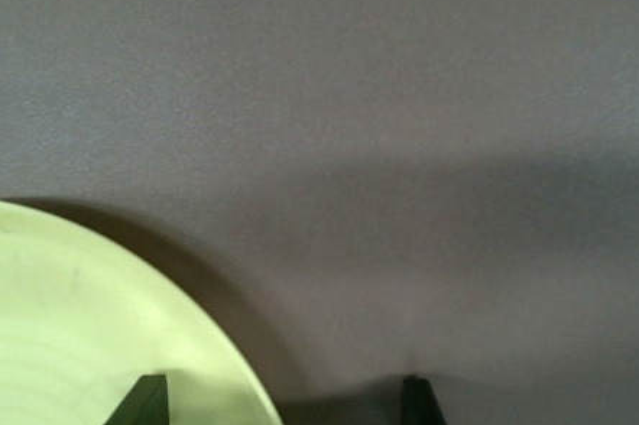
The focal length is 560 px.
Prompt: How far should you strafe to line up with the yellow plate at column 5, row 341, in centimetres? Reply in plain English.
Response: The side offset from the fingertips to the yellow plate at column 5, row 341 works out to 7.6 cm to the left.

